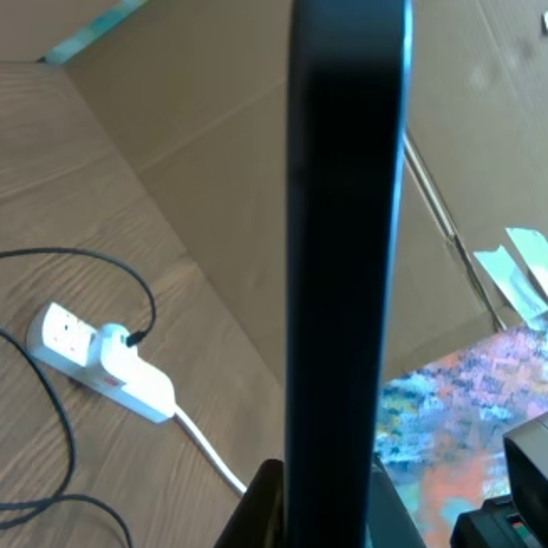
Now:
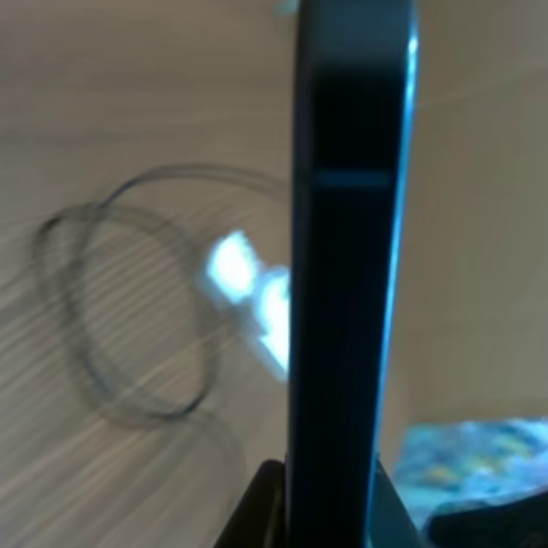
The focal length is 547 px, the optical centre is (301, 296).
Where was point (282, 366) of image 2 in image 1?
[155, 406]
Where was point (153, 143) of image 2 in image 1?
out of view
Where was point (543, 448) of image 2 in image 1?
[422, 398]
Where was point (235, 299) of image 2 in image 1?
[82, 361]
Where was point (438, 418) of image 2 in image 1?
hidden
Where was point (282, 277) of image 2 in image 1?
[120, 328]
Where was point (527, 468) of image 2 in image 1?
[415, 420]
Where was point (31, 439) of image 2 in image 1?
out of view
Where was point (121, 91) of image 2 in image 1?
out of view
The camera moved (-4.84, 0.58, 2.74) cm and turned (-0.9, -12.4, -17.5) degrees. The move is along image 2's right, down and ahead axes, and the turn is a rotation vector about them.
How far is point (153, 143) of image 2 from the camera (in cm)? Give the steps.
Match in image 1: out of view, so can't triangulate
Estimated depth ~ 54.2 cm
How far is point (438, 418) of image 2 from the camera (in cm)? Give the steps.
Match in image 1: hidden, so can't triangulate
Estimated depth ~ 109.4 cm
